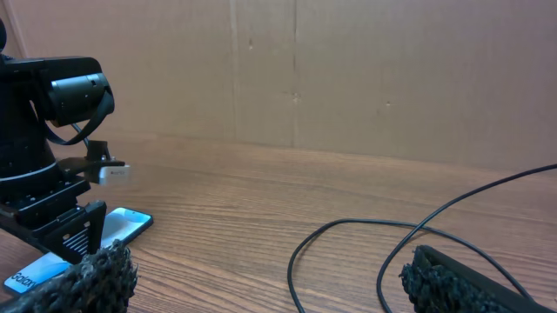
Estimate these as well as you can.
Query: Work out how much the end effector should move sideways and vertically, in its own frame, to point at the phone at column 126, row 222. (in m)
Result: 0.217 m to the left, 0.184 m down
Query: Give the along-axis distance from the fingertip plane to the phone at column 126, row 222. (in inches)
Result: 10.0 in
